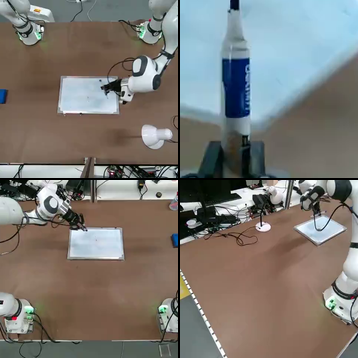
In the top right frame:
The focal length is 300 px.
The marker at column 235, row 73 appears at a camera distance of 13 centimetres.
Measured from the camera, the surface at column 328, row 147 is 81 centimetres away.
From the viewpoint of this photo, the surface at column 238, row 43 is 13 centimetres away.
